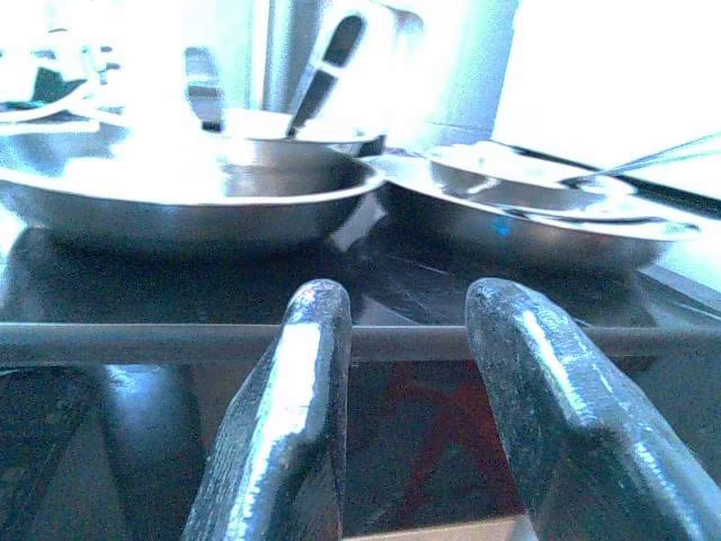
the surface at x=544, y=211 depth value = 0.245 metres
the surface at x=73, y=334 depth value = 0.136 metres
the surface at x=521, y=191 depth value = 0.244 metres
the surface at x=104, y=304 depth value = 0.153 metres
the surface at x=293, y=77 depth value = 0.382 metres
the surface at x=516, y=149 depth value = 0.533 metres
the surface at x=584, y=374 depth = 0.060 metres
